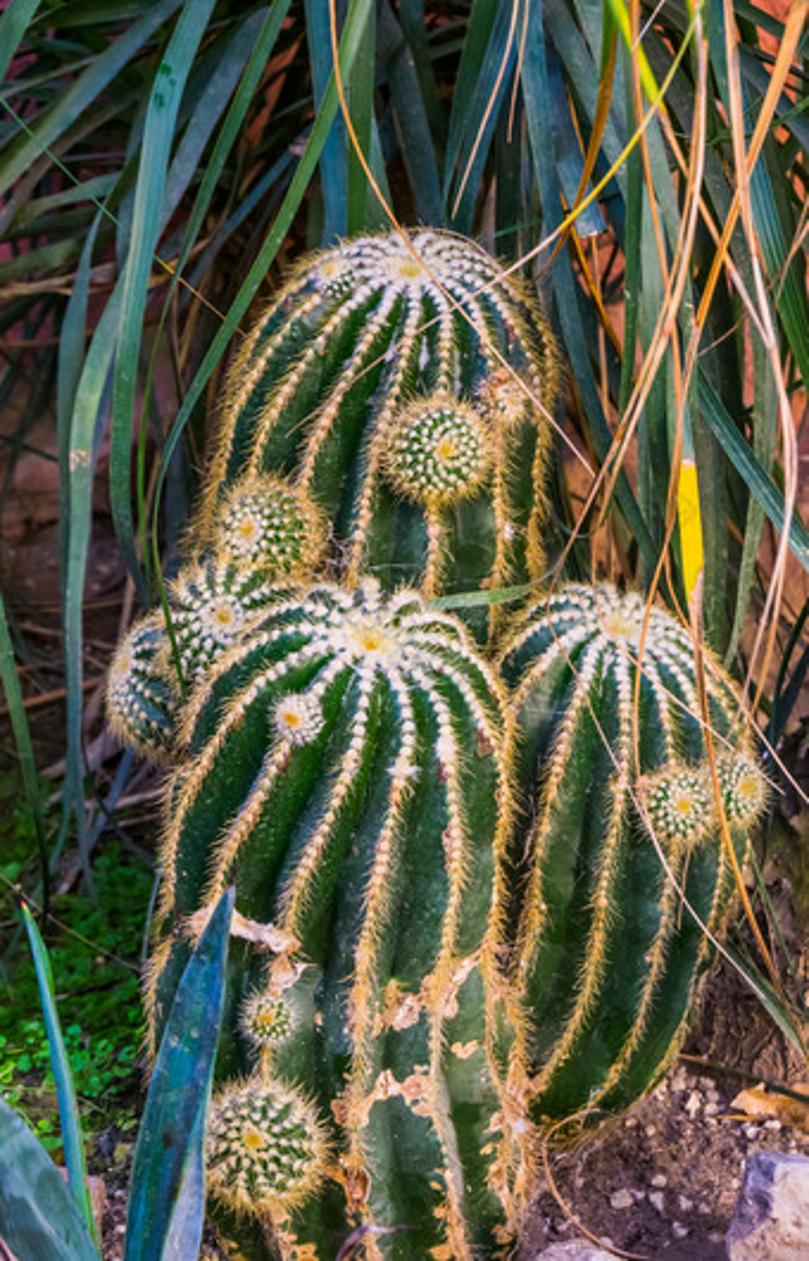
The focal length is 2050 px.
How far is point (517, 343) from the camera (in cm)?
139.2
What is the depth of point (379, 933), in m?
1.193
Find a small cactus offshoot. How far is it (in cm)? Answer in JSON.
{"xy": [615, 843], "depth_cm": 129.3}
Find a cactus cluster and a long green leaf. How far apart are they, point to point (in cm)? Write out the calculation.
Cactus cluster: at (417, 774), depth ≈ 118.8 cm
Long green leaf: at (63, 1078), depth ≈ 106.4 cm
Offset in the image plane ≈ 23.7 cm
Depth offset = 118.8 − 106.4 = 12.4 cm
Total distance = √(offset in the image plane² + depth offset²) = √(23.7² + 12.4²) = 26.7 cm
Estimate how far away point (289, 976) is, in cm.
120.1
